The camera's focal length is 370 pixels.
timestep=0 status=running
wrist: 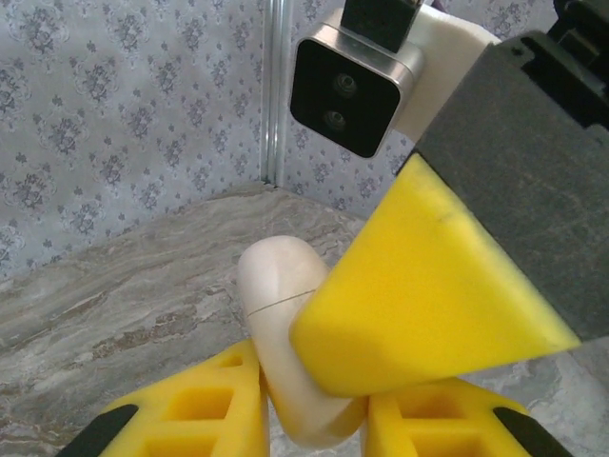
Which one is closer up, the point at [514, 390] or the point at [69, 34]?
The point at [514, 390]
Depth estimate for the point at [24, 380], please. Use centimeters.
36.4cm
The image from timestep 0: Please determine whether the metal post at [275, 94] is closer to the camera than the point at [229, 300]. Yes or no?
No
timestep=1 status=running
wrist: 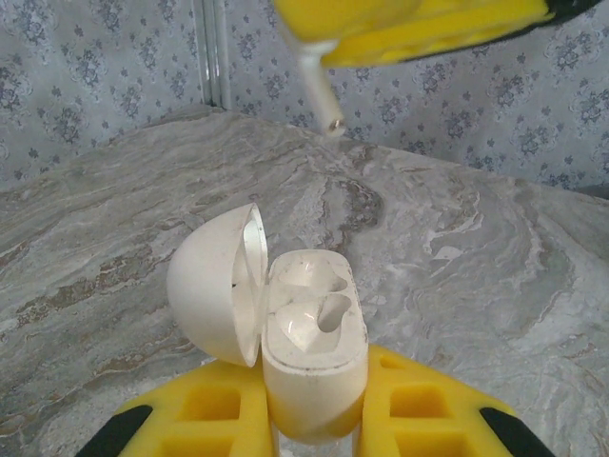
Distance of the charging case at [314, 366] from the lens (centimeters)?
6.3cm
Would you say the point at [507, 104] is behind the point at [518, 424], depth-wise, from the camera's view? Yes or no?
Yes
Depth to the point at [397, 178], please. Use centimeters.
52.0cm
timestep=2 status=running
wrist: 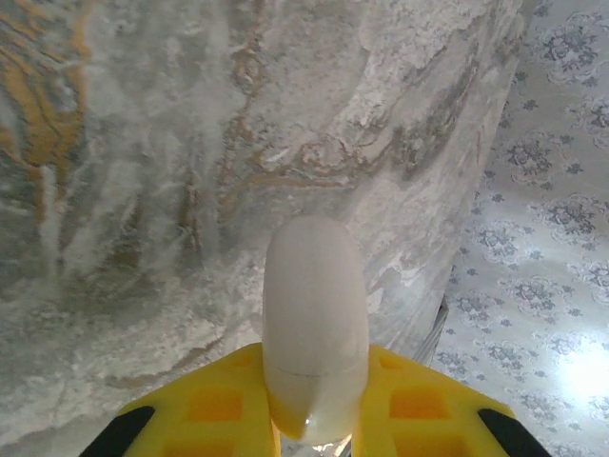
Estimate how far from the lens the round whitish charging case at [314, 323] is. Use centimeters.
6.3cm
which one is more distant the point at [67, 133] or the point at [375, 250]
The point at [375, 250]
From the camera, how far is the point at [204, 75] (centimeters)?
8.5cm
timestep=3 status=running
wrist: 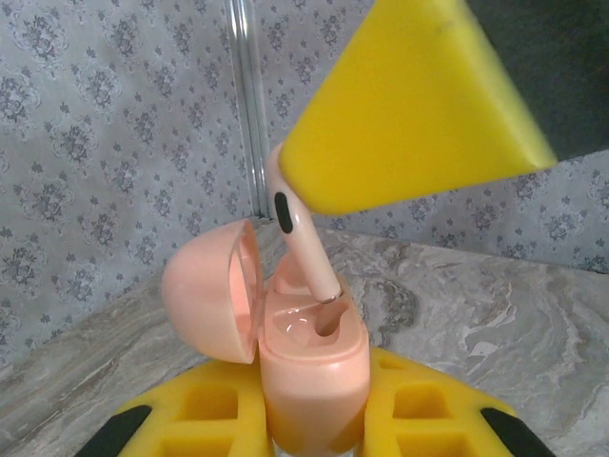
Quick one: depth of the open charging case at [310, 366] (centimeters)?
5.9cm
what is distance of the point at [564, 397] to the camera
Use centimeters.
35.6cm
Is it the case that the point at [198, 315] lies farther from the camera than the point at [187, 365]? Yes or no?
No
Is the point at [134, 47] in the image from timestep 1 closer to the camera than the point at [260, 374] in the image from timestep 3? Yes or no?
No
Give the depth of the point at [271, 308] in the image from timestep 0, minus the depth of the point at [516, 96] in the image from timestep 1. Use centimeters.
-48.6cm
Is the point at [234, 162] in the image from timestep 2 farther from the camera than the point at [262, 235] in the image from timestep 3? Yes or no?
No
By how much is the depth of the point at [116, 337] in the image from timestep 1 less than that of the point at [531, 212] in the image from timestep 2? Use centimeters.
16.5cm
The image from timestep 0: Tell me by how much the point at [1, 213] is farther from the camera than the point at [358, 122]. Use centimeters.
33.8cm
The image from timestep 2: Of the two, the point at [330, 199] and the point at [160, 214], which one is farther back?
The point at [330, 199]
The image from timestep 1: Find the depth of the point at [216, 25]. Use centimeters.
69.1cm
